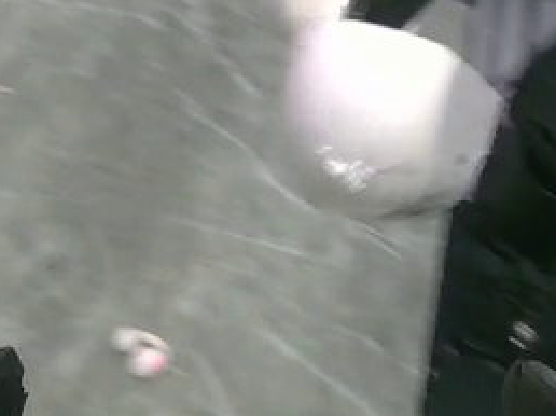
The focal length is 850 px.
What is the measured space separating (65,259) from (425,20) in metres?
0.36

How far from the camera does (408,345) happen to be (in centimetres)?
45.4

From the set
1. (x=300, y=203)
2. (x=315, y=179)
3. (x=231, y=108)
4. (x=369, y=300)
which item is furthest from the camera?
(x=231, y=108)

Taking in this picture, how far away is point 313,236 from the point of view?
0.49m

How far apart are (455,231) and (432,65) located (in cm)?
40.6

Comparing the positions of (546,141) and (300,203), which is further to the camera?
(300,203)

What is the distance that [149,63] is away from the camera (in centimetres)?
55.5

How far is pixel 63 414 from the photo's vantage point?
383 mm

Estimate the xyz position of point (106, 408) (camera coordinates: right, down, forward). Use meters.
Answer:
(-0.080, 0.094, 0.390)

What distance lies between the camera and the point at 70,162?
484 millimetres

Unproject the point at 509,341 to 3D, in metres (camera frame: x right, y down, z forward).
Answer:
(0.129, 0.074, 0.462)

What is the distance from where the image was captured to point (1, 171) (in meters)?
0.47

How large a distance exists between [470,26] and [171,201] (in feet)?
1.03

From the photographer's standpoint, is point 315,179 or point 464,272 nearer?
point 315,179

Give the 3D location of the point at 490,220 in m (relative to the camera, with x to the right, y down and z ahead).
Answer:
(0.126, 0.008, 0.500)

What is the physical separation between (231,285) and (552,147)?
0.595 feet

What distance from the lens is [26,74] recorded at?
52.2 centimetres

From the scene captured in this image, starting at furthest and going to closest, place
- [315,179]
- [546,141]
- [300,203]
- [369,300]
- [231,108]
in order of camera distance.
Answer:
[231,108], [300,203], [369,300], [546,141], [315,179]

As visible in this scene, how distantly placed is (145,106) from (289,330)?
17.6 centimetres

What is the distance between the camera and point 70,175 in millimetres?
478

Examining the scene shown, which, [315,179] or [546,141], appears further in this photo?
[546,141]

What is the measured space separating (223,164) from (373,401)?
0.562 ft

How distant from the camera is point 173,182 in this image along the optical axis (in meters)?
0.49
